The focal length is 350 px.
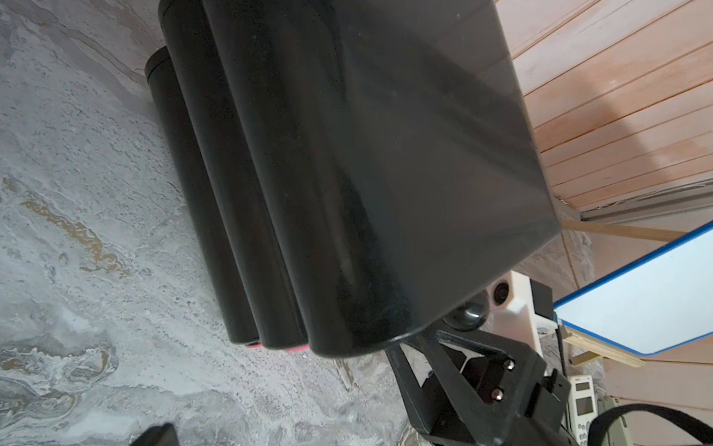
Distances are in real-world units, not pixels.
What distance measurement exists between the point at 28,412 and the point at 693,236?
1.654ft

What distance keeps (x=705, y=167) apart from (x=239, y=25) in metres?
0.754

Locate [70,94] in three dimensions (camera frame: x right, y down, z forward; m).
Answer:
(-0.196, -0.082, 0.238)

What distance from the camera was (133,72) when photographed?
0.265 meters

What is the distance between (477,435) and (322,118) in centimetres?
18.7

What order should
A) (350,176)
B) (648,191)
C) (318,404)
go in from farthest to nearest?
1. (648,191)
2. (318,404)
3. (350,176)

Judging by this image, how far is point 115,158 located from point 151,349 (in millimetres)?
129

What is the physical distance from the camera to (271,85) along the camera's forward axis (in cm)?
14.2

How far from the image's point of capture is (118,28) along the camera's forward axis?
0.870 ft

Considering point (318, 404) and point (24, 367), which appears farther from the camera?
point (318, 404)

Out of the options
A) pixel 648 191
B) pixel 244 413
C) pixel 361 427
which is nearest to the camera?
pixel 244 413

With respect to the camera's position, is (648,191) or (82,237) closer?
(82,237)

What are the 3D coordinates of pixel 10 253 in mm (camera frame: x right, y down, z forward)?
(-208, 17, 203)

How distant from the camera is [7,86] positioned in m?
0.218

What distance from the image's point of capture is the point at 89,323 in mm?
219

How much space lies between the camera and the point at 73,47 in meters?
0.245

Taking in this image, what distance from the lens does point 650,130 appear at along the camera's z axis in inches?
20.57

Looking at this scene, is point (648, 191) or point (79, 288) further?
point (648, 191)

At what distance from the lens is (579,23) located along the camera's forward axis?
379mm

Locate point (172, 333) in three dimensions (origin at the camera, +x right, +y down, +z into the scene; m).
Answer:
(-0.132, 0.074, 0.246)

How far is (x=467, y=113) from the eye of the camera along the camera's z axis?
0.191 m

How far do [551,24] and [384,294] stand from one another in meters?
0.374

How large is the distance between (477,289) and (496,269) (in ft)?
0.066
